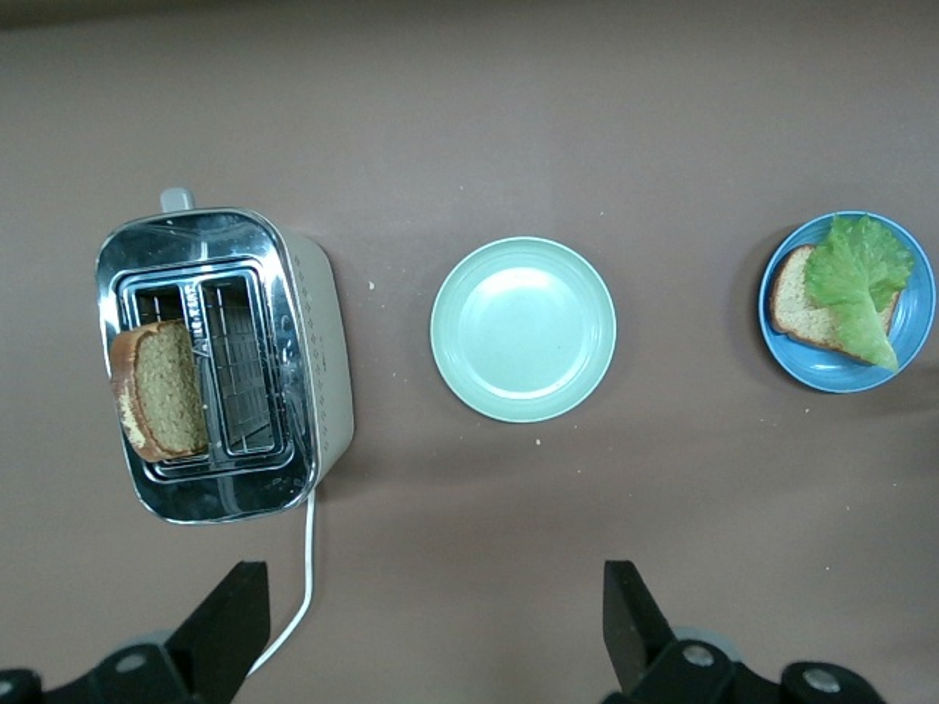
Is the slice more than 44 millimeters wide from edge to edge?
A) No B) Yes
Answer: B
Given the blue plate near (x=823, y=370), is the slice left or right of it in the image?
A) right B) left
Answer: B
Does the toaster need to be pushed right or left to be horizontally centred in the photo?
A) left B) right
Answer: B
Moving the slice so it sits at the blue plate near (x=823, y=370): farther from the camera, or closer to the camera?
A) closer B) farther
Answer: B
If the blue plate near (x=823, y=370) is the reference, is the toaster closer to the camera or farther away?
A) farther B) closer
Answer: B
